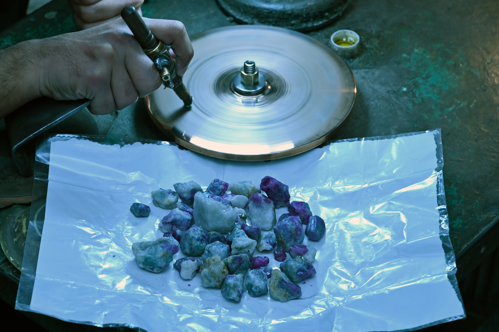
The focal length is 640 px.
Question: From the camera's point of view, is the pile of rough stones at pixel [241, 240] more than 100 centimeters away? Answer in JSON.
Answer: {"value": false}

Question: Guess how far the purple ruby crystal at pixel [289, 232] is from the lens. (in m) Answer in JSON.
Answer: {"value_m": 0.548}

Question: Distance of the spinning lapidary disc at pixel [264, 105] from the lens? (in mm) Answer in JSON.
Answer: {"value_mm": 670}

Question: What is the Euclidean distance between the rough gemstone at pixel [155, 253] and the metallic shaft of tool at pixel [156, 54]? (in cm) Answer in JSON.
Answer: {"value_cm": 17.8}

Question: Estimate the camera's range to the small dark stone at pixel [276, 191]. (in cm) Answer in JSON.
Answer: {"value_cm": 57.7}

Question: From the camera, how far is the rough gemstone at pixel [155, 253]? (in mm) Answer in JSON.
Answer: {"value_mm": 529}

